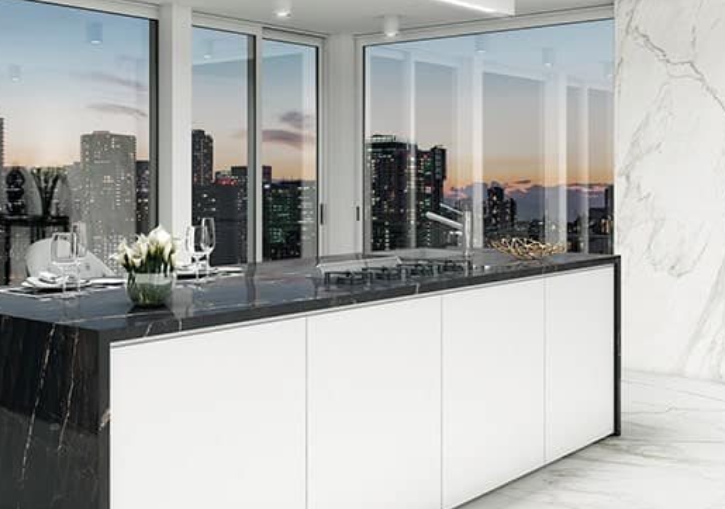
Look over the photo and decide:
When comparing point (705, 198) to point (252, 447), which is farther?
point (705, 198)

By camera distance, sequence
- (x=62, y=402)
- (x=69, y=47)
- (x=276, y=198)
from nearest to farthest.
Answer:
(x=62, y=402) → (x=69, y=47) → (x=276, y=198)

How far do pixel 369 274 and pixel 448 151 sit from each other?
4656 millimetres

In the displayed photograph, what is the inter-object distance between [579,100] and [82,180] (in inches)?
142

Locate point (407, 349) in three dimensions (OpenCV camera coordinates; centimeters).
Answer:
(15, 33, 338)

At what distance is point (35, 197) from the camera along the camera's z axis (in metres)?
6.15

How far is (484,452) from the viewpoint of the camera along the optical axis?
3.87 meters

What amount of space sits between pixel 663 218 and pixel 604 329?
7.44 ft

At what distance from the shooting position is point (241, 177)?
791 cm

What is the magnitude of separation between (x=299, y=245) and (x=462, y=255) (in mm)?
3949

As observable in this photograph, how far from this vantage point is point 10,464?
2530mm

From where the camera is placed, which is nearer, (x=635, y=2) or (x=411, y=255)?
(x=411, y=255)

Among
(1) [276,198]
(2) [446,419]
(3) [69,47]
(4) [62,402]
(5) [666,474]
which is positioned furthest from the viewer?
(1) [276,198]

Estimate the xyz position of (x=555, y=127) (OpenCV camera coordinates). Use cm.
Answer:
(142, -93, 749)

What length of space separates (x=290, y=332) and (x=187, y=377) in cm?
42

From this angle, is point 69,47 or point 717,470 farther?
point 69,47

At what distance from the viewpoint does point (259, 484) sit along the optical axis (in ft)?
9.10

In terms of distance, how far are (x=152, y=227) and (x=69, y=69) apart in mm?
1240

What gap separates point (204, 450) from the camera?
259 cm

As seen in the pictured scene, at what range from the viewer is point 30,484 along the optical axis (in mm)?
2471

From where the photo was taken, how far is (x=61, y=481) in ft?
7.83

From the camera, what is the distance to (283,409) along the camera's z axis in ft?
9.33

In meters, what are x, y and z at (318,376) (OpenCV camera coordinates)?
(-0.13, 0.37, 2.99)
